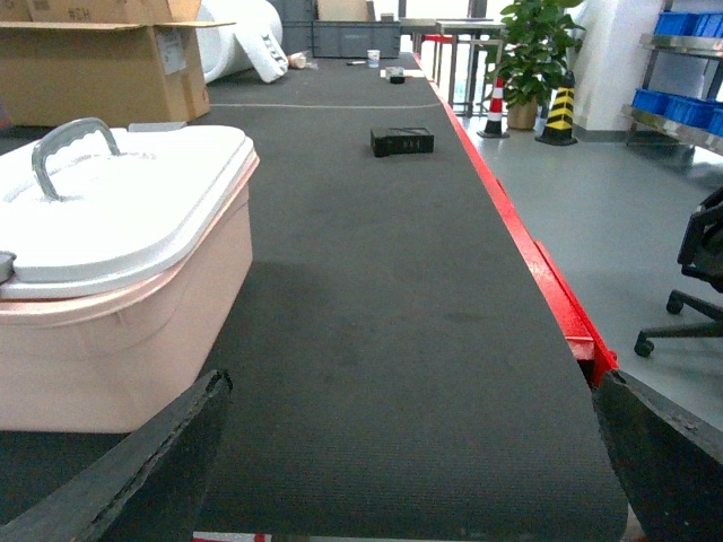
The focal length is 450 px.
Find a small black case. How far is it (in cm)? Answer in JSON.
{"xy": [403, 142], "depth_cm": 100.4}
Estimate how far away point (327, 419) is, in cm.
36.9
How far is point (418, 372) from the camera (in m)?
0.41
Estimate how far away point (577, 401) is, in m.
0.38
